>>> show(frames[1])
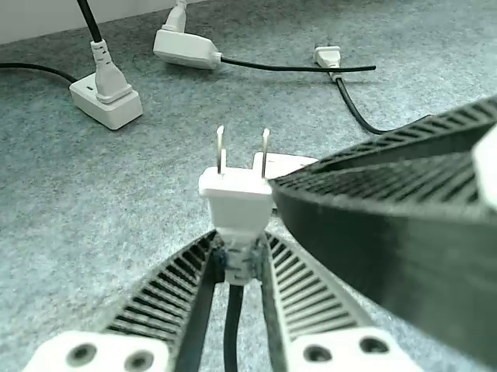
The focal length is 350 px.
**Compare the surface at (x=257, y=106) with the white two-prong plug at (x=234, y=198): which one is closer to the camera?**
The white two-prong plug at (x=234, y=198)

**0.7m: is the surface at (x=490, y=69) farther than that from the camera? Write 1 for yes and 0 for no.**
0

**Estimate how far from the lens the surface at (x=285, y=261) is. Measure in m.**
0.104m

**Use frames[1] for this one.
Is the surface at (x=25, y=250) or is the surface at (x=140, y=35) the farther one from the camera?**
The surface at (x=140, y=35)

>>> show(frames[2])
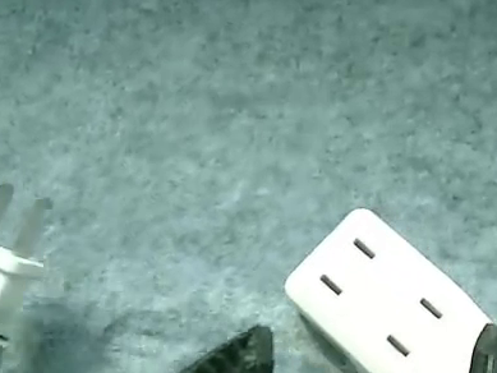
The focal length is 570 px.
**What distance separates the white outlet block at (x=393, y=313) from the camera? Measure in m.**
0.133m

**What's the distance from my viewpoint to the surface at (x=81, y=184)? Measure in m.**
0.185m

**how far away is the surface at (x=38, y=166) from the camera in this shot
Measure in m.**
0.190m

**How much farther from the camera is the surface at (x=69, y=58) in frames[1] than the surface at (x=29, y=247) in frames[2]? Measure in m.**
0.141m

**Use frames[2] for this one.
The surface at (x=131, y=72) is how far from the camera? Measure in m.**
0.197m

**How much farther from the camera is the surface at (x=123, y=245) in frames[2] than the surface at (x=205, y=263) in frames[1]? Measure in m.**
0.069m

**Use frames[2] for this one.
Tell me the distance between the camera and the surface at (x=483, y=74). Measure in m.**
0.174m

